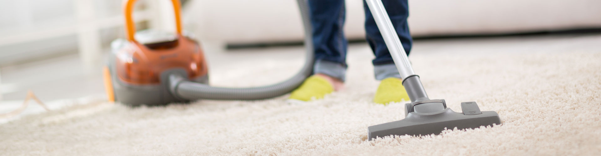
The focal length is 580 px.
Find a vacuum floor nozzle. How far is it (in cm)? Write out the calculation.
Location: (435, 121)
Edge pixels: (368, 129), (497, 114)
Span in the image = √((497 - 368)² + (129 - 114)²) = 130 px
Real span ≈ 26.5 cm
Depth = focal length × real span / span in the image = 580 × 26.5 / 130 = 118.2 cm
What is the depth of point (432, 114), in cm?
117.2
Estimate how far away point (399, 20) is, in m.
1.576
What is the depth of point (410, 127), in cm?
116.5
